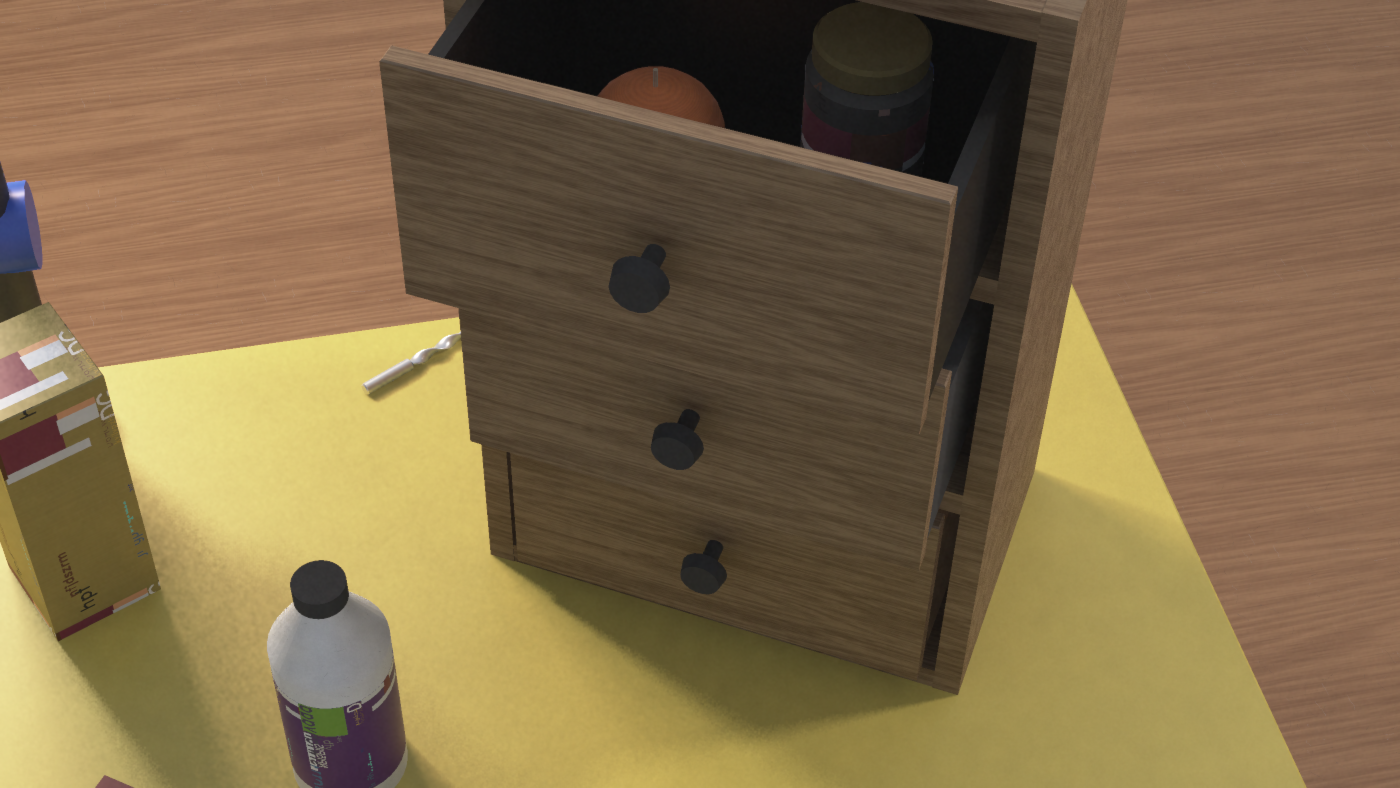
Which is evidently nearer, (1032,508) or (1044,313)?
(1044,313)

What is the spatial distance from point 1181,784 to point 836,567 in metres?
0.24

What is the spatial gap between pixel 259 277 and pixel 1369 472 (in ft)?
4.12

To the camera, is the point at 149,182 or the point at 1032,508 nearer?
the point at 1032,508

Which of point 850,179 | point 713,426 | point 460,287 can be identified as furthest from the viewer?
point 713,426

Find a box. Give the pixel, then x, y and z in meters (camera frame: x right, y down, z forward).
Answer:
(65, 480), at (-0.367, 0.050, 1.276)

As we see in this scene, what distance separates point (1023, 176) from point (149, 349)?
1612mm

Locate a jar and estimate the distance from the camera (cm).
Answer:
[869, 87], 104.7 cm

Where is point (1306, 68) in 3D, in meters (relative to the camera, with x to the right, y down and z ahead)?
(0.778, -0.417, 2.826)

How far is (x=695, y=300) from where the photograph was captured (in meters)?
1.01

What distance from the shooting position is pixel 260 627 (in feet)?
4.50

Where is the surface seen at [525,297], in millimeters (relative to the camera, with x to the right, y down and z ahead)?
(-83, -46, 1048)

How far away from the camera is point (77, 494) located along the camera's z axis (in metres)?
1.29

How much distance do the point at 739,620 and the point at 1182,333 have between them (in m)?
1.28

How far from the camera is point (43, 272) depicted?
8.322ft

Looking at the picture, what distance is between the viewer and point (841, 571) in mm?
1280

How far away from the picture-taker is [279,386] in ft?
4.95

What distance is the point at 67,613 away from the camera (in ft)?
4.43

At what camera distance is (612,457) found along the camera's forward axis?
3.933ft
